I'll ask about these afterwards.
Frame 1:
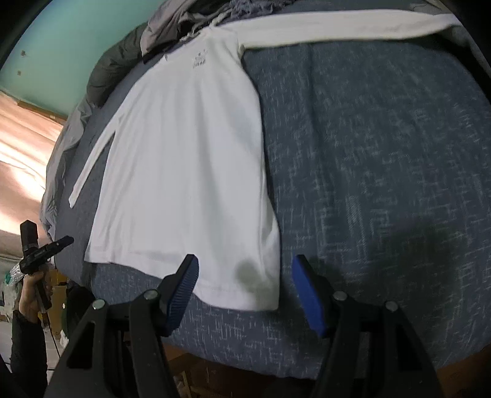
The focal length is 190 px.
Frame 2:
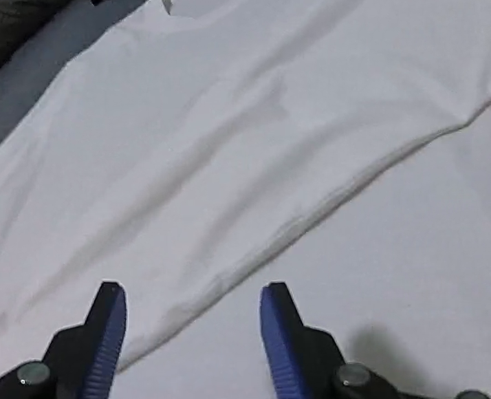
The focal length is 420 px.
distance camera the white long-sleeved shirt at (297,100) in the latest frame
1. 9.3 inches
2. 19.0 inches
1. 9.3 inches
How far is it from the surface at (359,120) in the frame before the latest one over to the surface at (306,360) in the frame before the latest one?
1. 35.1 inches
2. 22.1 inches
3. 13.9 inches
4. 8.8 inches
4. 8.8 inches
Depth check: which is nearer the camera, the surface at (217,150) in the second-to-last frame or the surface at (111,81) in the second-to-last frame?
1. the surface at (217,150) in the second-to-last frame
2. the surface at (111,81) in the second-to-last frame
1. the surface at (217,150) in the second-to-last frame
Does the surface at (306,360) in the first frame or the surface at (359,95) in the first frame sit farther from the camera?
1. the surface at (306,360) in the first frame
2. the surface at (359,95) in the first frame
2. the surface at (359,95) in the first frame
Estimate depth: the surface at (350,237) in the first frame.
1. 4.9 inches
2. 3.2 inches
1. 4.9 inches
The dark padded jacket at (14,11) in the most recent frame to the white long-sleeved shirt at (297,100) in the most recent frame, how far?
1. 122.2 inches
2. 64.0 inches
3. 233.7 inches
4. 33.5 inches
4. 33.5 inches
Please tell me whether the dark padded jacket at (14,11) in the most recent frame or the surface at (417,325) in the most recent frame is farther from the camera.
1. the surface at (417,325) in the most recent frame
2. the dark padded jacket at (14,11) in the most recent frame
2. the dark padded jacket at (14,11) in the most recent frame
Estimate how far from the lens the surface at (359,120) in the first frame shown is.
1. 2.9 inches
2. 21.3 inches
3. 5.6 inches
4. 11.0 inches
3. 5.6 inches
